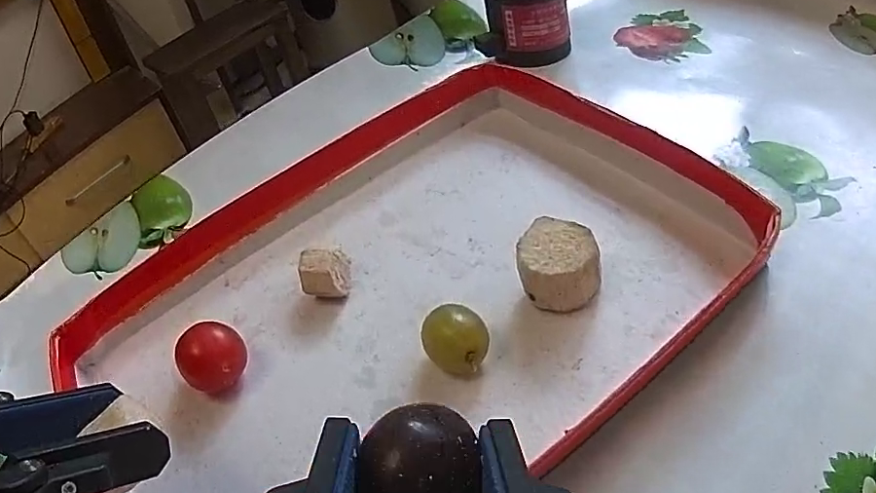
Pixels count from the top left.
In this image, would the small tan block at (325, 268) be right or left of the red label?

left

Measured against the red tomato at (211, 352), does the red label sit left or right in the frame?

right

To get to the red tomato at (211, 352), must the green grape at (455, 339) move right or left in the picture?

left

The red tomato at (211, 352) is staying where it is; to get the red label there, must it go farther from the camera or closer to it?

closer

